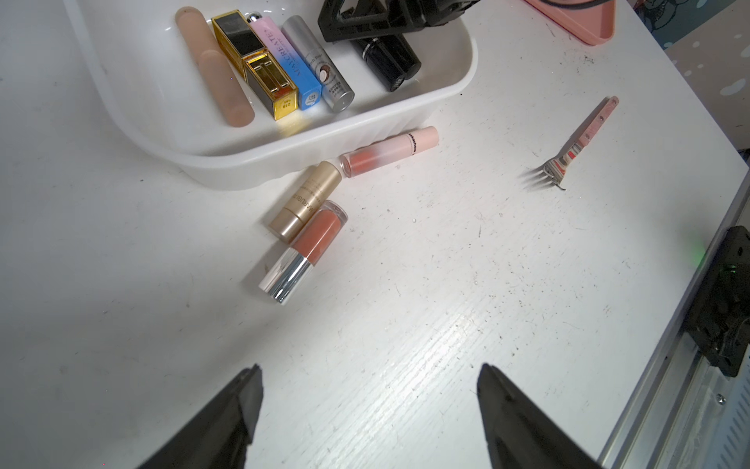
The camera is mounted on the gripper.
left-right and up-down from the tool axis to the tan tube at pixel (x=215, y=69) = left by 11.4 centimeters and up by 9.9 centimeters
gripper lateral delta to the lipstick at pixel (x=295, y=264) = left by 5.1 centimeters
